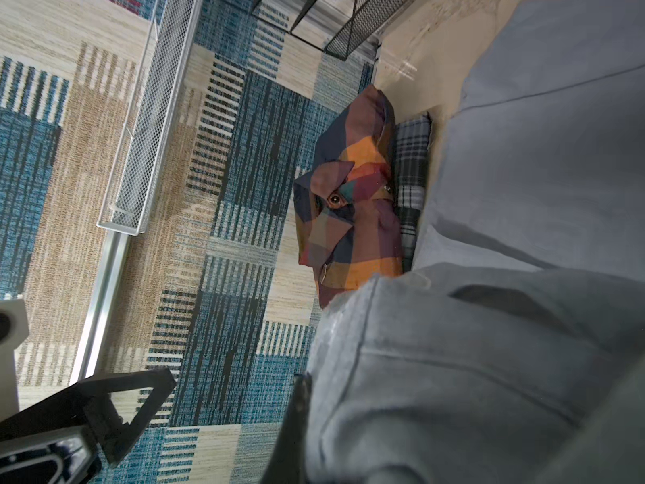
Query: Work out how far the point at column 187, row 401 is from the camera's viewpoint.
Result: Measured from the camera, the point at column 187, row 401 is 0.527 meters away.
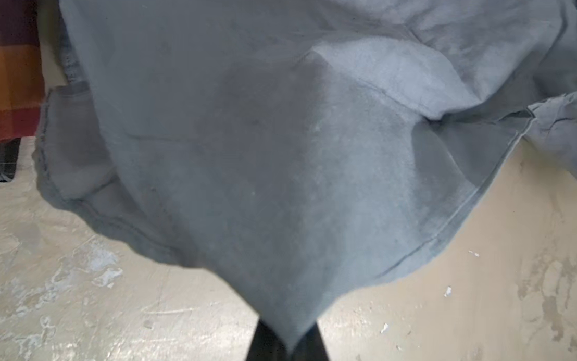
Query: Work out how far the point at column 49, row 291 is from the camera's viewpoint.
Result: Measured from the camera, the point at column 49, row 291 is 0.257 meters away.
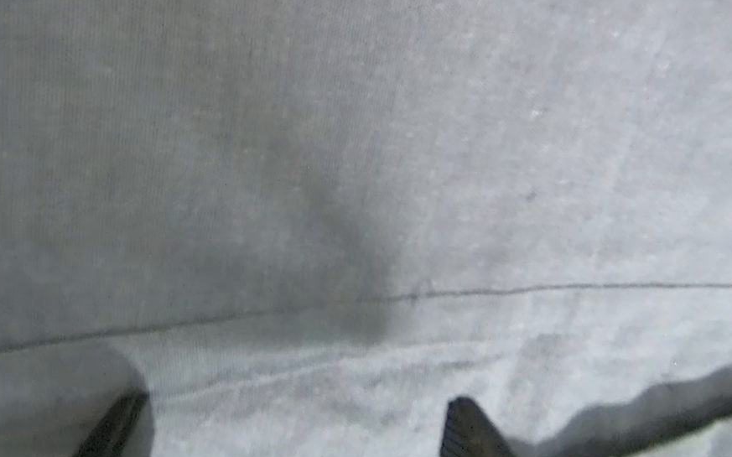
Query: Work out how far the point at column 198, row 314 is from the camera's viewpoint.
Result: Measured from the camera, the point at column 198, row 314 is 0.097 meters away.
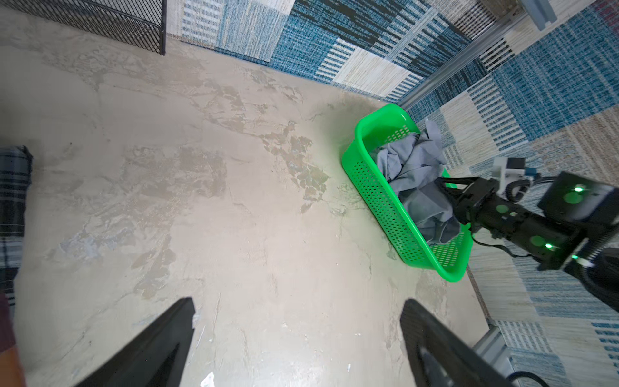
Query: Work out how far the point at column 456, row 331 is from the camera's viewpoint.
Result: Measured from the camera, the point at column 456, row 331 is 0.530 meters away.
